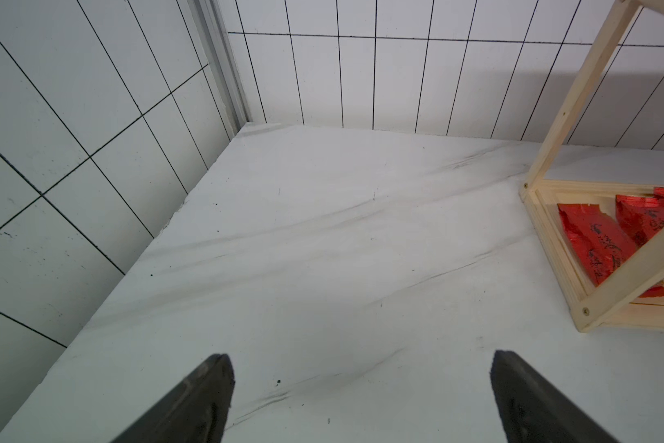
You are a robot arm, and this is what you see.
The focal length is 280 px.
Question: How far sideways must you move the gripper to be aligned with the red pouch near (x=603, y=246) in meters? Return JSON. Count right as positive.
Answer: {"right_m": 0.232}

